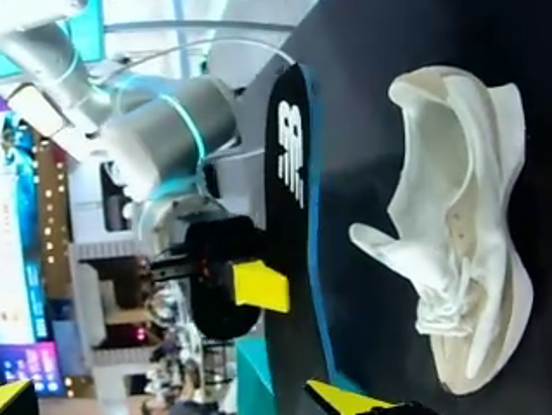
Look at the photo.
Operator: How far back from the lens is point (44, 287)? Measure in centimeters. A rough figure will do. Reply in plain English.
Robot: The depth of point (44, 287) is 583 cm.
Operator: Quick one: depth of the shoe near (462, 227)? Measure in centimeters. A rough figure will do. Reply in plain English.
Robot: In camera coordinates, the shoe near (462, 227) has a depth of 24 cm.
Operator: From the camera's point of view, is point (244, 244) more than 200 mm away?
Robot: yes
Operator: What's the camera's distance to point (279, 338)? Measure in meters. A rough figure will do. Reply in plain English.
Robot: Point (279, 338) is at a depth of 0.23 m.
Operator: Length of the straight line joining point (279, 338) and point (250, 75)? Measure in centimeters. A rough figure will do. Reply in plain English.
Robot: The distance of point (279, 338) from point (250, 75) is about 333 cm.
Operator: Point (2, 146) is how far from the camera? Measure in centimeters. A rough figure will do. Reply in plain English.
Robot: The distance from the camera to point (2, 146) is 530 cm.
